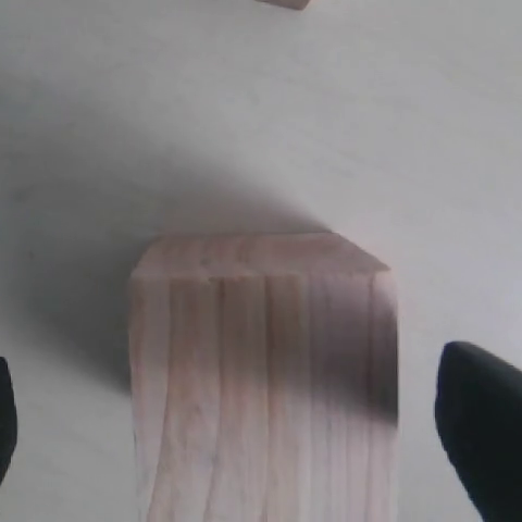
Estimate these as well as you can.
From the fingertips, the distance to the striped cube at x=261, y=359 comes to 1.1 centimeters.
